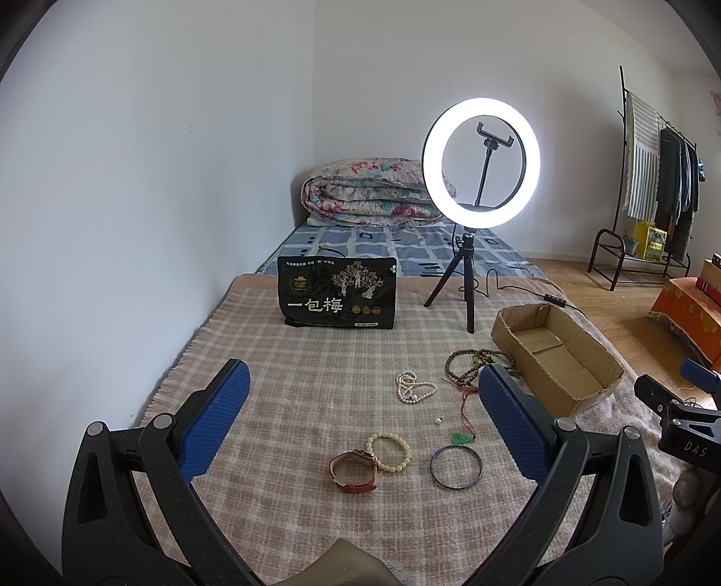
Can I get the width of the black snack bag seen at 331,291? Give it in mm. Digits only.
141

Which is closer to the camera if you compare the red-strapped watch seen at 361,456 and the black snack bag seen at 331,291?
red-strapped watch

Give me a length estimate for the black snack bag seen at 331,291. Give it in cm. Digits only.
23.5

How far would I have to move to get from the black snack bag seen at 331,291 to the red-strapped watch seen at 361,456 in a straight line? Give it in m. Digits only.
0.328

